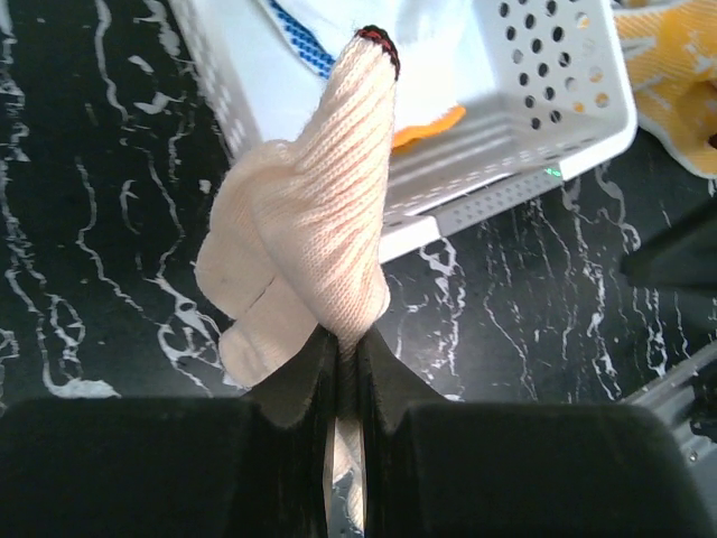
Pixel (332, 207) closer than pixel (280, 54)?
Answer:
yes
Pixel (170, 224) closer than pixel (633, 237)?
Answer:
yes
Pixel (183, 271) closer than pixel (652, 204)?
Answer:
yes
Find the distance between pixel (607, 262) and the camera. A rough figure will do. Don't use digits.
Answer:
thirty-five centimetres
How far apart, point to point, are pixel (332, 207) and pixel (607, 262)? A rough figure will do. Don't use digits.
Answer:
thirty-two centimetres
Give me the direct distance from pixel (633, 237) to pixel (652, 204). A rough figure will do. Don't use digits.
Answer:
four centimetres
